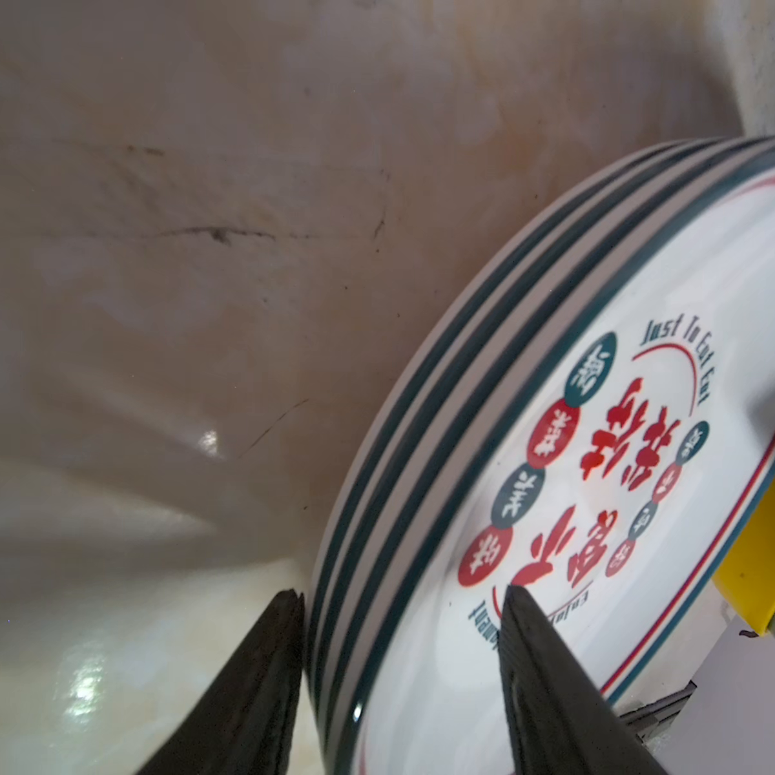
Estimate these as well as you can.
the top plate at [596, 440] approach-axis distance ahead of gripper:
3.6 centimetres
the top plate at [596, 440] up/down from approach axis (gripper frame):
1.8 centimetres up
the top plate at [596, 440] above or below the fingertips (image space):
above
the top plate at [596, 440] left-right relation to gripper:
right
